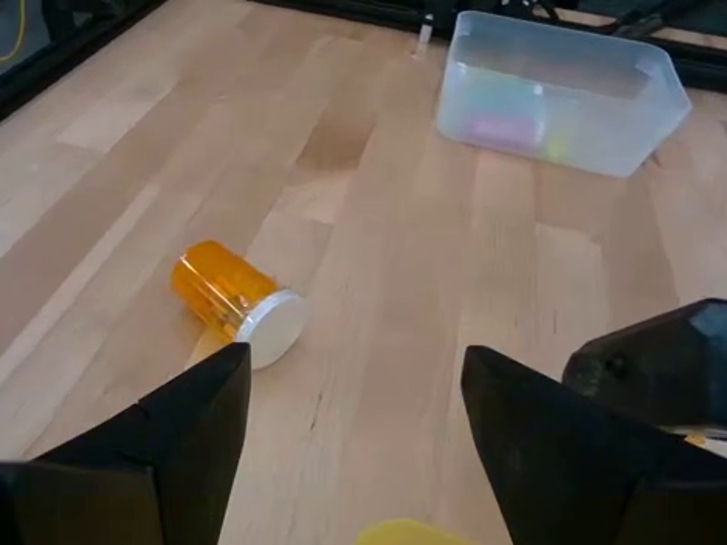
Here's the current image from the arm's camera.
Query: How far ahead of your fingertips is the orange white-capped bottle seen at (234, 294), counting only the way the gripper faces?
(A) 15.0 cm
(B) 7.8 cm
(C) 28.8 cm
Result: (A) 15.0 cm
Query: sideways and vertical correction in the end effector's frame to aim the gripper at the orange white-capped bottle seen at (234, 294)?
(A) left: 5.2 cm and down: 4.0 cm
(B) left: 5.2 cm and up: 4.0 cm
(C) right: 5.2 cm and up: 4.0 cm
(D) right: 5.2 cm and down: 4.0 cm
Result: (A) left: 5.2 cm and down: 4.0 cm
